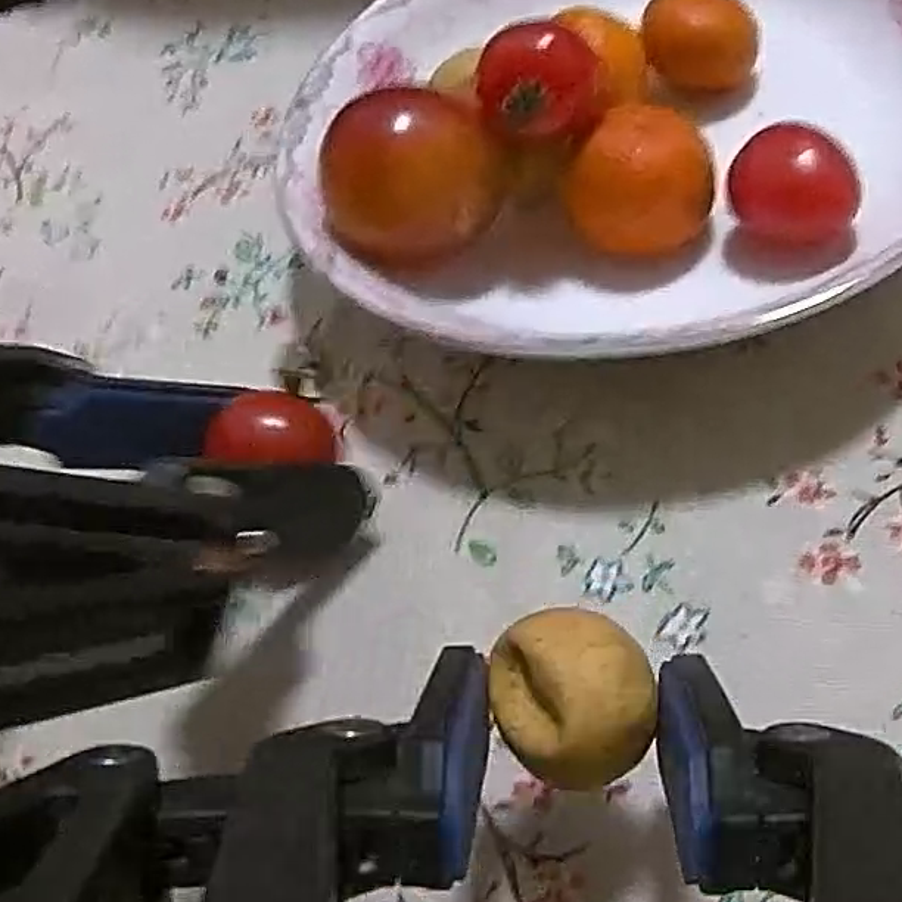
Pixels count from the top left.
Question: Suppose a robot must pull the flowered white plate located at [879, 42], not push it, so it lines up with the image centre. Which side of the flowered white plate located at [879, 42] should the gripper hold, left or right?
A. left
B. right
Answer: A.

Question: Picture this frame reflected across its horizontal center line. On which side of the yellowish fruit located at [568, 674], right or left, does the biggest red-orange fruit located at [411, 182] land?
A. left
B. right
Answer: A.

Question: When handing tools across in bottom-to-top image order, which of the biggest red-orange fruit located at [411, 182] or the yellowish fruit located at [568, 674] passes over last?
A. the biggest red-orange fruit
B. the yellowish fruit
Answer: A.

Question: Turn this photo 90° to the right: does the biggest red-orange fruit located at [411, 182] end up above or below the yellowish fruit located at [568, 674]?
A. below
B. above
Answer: B.

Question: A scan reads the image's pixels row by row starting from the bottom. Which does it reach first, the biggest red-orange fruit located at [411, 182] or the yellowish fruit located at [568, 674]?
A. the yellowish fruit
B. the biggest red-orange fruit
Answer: A.

